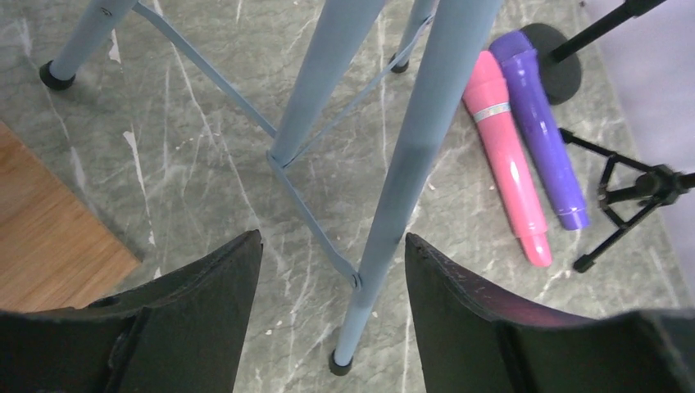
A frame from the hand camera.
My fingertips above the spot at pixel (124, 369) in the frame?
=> Yes.
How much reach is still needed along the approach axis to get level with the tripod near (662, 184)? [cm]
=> Approx. 15.7 cm.
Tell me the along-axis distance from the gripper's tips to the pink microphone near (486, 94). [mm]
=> About 236 mm.
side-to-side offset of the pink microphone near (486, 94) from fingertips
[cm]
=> 14.9 cm to the right, approximately.
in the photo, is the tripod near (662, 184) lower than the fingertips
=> No.
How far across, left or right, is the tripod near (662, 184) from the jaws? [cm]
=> Estimate: 32.3 cm to the right.
